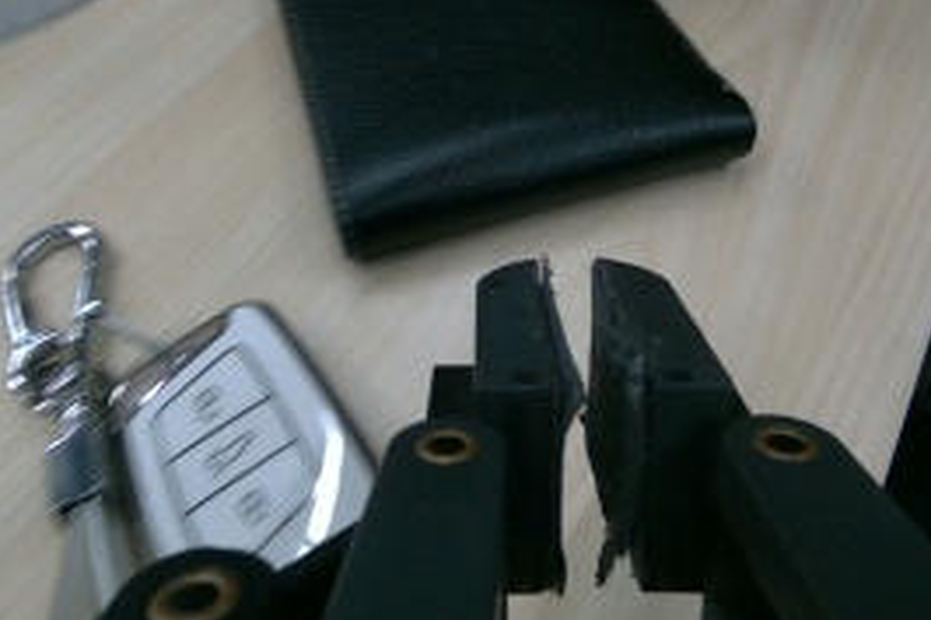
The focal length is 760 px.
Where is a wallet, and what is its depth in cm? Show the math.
Pixel: (502, 61)
Endpoints: (305, 108), (663, 13)
Size in the image = √((663 − 305)² + (108 − 13)²) = 370 px
Actual size ≈ 9.7 cm
Distance = focal length × actual size ÷ size in the image = 760 × 9.7 ÷ 370 = 19.9 cm
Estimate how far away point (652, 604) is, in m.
0.130
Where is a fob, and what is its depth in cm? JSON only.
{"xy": [211, 436], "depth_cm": 13.3}
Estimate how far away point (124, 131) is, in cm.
19.6
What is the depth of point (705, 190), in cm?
18.7
